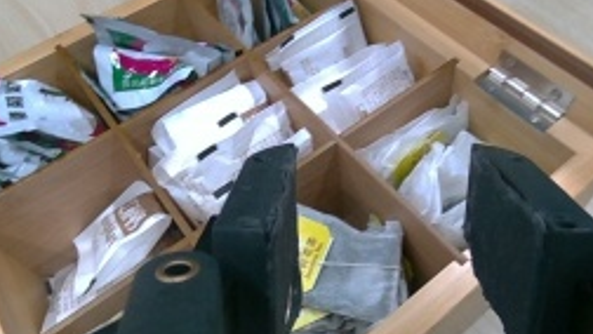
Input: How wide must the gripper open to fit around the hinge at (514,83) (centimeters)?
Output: 1.8 cm
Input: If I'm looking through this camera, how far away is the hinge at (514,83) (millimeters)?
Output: 227 mm
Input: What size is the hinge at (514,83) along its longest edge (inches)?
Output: 1.5 in
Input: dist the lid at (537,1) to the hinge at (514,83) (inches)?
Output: 7.0 in
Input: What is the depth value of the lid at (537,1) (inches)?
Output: 14.6 in
